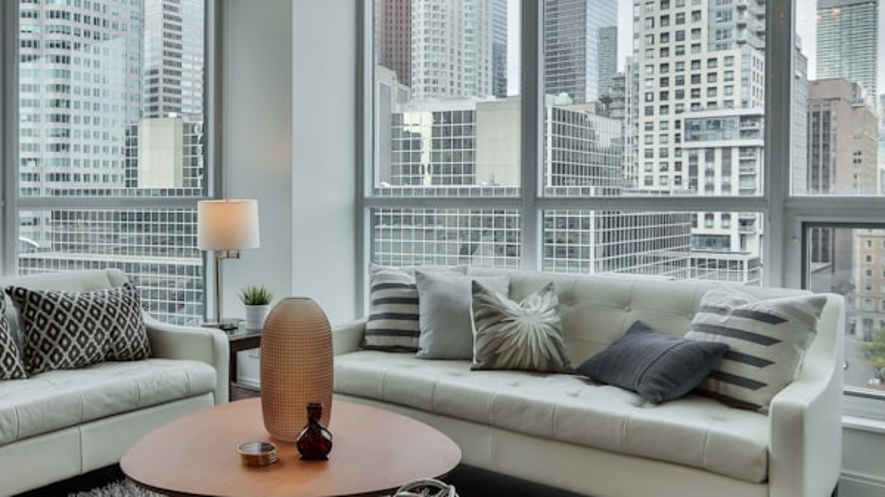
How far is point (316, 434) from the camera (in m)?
2.31
